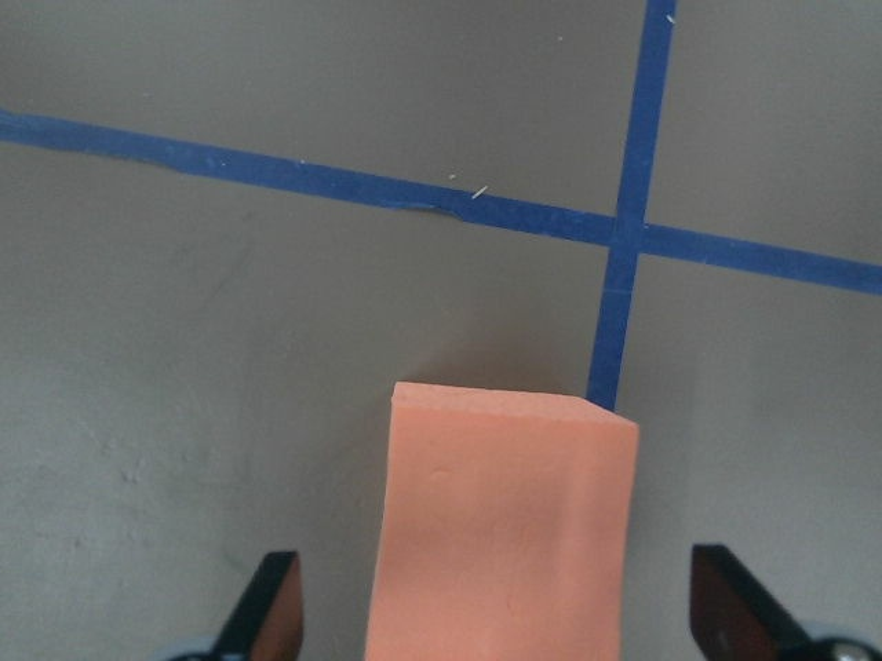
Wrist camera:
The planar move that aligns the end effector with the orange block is 0.001 m to the right and 0.007 m up.
